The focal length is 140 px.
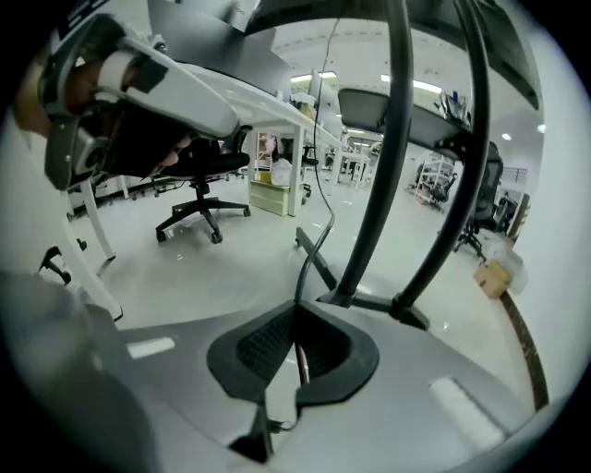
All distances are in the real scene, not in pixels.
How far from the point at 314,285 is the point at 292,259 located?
0.611 ft

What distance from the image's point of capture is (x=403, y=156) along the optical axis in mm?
203

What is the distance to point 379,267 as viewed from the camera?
69.4 centimetres

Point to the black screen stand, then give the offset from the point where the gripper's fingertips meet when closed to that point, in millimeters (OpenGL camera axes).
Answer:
(392, 139), offset (179, 227, -89)

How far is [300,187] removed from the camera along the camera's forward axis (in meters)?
1.16

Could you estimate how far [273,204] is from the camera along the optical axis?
1122 millimetres

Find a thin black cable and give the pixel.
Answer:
(323,236)

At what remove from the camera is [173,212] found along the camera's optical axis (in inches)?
34.76

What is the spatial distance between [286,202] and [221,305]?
0.86 meters

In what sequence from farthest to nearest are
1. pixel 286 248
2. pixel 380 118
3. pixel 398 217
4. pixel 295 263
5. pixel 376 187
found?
1. pixel 398 217
2. pixel 286 248
3. pixel 295 263
4. pixel 380 118
5. pixel 376 187

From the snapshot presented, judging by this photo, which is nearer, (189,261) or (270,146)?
(189,261)

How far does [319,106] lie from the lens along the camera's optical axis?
87.7 cm

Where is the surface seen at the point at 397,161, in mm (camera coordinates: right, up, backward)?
(182, 135, -207)

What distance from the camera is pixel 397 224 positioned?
1.32m

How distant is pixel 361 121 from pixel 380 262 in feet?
2.31

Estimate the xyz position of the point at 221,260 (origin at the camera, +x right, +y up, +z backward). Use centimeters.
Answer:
(-36.4, -12.5, -60.4)

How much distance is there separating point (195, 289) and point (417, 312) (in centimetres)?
76.7

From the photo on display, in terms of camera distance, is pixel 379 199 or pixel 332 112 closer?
pixel 379 199

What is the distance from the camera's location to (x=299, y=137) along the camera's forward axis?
83.8cm
